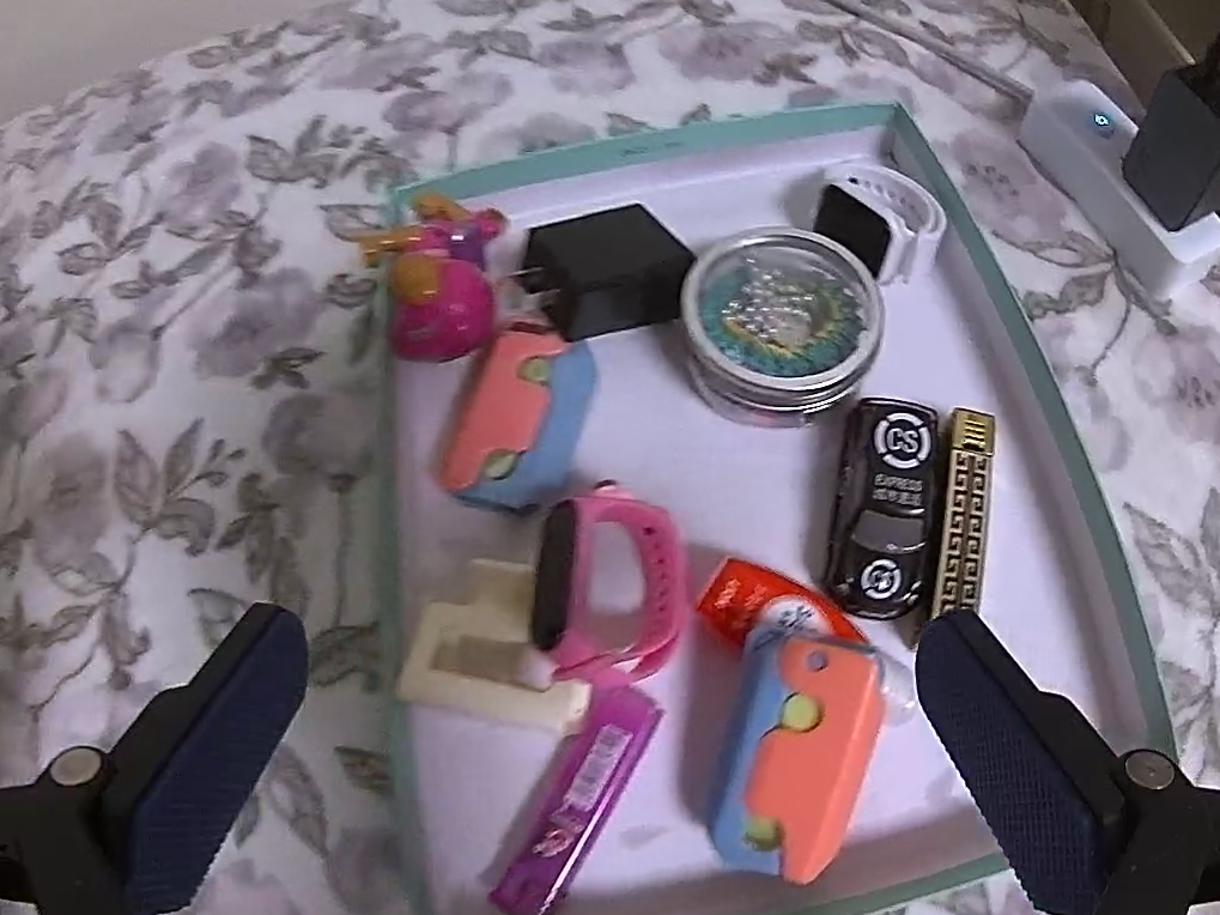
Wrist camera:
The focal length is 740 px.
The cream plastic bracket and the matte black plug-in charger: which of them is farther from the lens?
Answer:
The matte black plug-in charger
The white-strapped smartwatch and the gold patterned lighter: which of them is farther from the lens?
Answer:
The white-strapped smartwatch
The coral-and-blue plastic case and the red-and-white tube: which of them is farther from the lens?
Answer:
The coral-and-blue plastic case
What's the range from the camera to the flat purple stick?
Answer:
Approx. 19.3 centimetres
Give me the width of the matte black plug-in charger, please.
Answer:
Approx. 6.1 centimetres
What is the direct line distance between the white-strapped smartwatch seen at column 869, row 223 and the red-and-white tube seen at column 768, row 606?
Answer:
Approx. 14.7 centimetres
